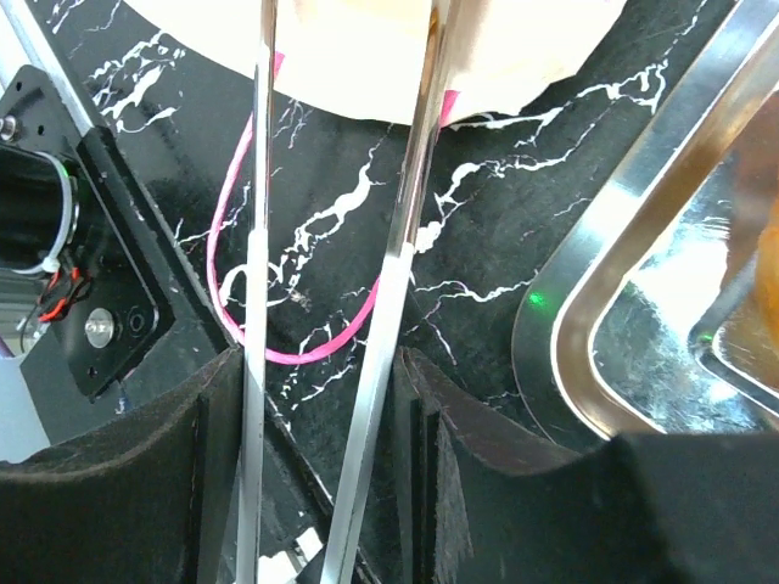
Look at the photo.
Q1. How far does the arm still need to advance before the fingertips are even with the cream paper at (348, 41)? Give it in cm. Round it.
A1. 7 cm

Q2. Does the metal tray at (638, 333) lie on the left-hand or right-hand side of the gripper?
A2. right

